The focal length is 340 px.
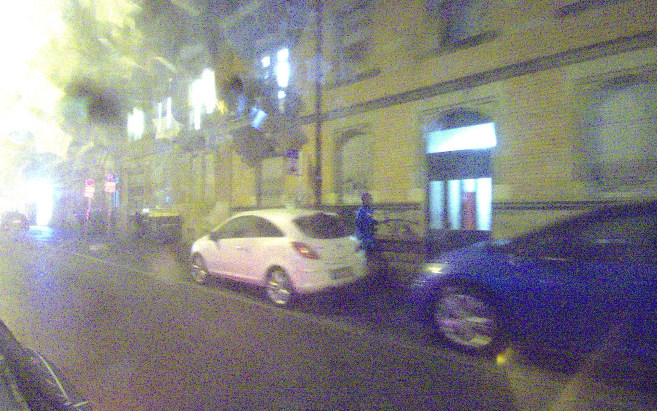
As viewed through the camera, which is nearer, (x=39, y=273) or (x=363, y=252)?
(x=363, y=252)

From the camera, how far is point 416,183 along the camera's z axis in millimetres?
8093

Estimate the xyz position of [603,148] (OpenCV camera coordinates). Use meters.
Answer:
(4.93, -0.95, 6.01)

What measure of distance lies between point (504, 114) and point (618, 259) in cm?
423

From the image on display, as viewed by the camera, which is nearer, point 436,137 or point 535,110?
point 535,110

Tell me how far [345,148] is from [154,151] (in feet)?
40.6

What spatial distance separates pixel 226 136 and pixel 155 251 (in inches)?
208

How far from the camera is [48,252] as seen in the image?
12.8 metres

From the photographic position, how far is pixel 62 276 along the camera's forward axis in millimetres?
8007

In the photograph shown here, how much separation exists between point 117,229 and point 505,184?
2135 cm

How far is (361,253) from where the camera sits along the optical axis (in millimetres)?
5676

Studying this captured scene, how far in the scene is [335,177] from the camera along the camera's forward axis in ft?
31.9

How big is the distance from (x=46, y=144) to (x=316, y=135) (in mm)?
38383

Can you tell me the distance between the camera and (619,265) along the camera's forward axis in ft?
9.00

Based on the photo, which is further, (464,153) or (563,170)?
(464,153)

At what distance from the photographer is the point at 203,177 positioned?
1441cm

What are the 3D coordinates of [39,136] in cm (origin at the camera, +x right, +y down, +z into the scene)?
(-3120, -725, 3757)

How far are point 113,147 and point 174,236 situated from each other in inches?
464

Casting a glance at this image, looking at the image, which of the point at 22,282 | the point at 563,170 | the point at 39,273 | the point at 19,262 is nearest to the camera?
the point at 563,170

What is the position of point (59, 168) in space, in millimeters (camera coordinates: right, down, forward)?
(-24371, -3214, 31476)

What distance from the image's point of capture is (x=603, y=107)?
6001 mm

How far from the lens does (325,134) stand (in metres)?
9.96

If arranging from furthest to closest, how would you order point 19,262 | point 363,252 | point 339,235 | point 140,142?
point 140,142 > point 19,262 > point 363,252 > point 339,235
